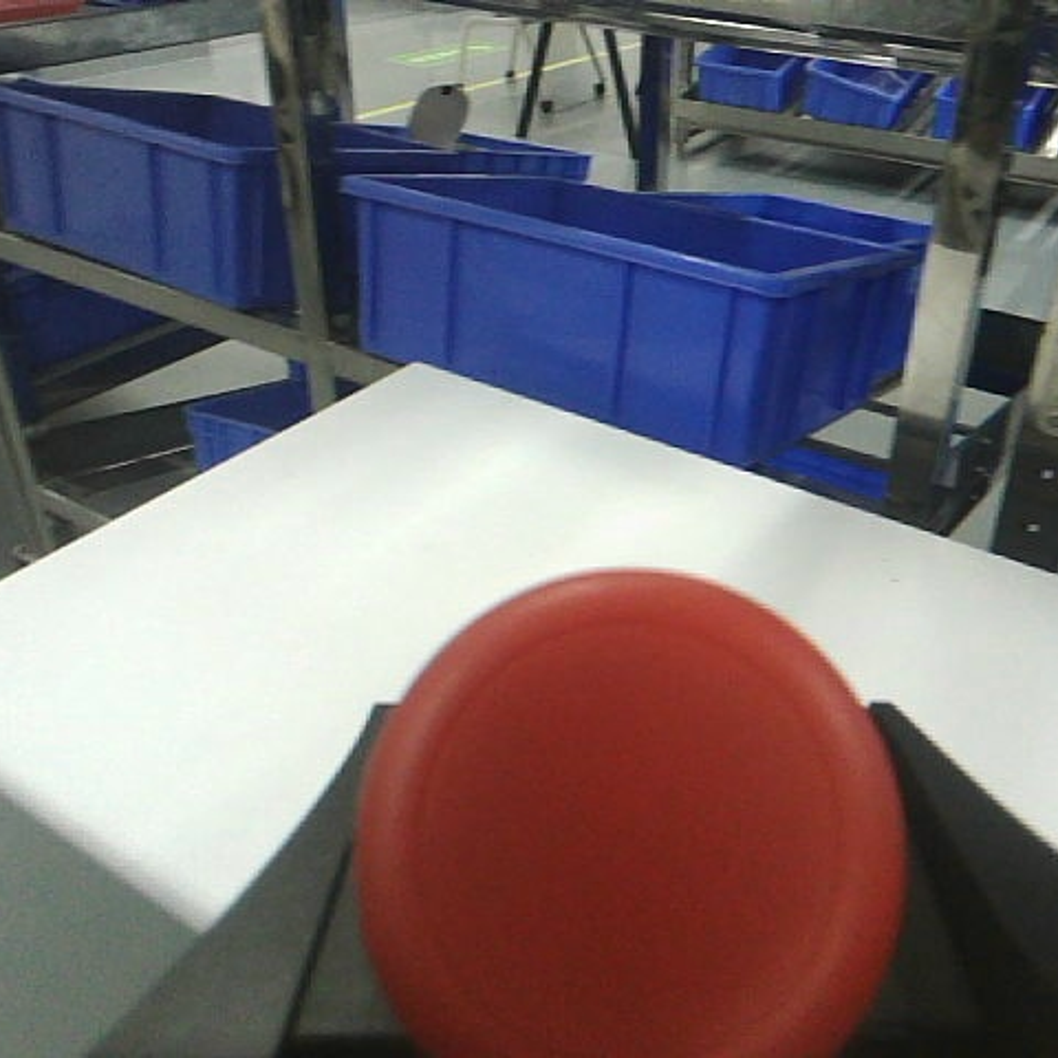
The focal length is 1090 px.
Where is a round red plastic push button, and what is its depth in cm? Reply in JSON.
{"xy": [631, 832], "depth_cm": 8.3}
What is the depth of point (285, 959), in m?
0.078
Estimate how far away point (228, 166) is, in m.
1.114
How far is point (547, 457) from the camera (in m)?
0.832
